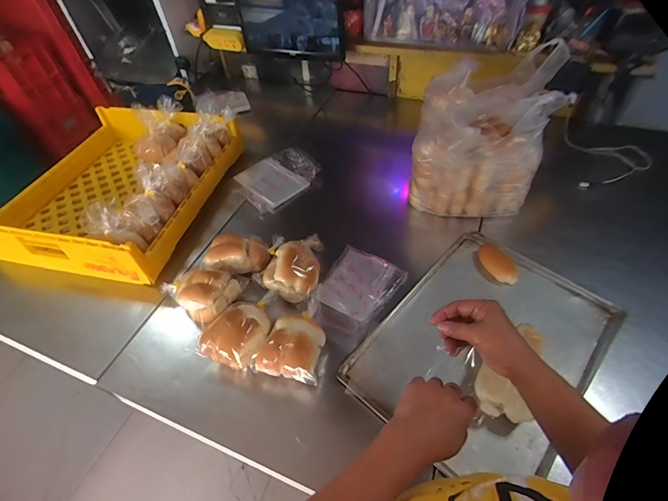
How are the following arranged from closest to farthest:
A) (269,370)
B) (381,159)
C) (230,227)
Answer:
1. (269,370)
2. (230,227)
3. (381,159)

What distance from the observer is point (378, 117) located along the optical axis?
1.33 metres

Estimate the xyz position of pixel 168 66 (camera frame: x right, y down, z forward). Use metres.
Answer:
(-0.692, -0.768, 1.448)

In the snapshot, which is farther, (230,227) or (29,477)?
(29,477)

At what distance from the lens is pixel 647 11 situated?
3.590 feet

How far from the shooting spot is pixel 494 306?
445mm

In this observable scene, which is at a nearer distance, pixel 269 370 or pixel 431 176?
pixel 269 370

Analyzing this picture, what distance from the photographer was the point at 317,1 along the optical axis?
1.05 metres

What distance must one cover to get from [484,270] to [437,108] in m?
0.40

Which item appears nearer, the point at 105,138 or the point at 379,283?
the point at 379,283

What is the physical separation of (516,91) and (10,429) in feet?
6.16

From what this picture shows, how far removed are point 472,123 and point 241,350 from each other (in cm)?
69.4

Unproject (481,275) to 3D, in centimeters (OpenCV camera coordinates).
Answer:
(31.9, 5.5, 74.6)

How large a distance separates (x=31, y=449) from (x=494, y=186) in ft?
5.53

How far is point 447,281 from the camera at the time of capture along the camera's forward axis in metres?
0.74

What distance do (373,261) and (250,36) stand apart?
3.215 feet

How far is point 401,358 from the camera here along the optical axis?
621 mm

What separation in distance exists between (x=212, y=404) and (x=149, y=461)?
0.82 m

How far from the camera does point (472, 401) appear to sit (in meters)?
0.44

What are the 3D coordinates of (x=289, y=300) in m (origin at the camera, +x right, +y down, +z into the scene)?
(-0.092, 0.104, 0.712)

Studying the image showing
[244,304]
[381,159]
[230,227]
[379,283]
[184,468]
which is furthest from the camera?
[381,159]

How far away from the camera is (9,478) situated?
1152 mm

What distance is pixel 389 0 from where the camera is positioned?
3.649 ft
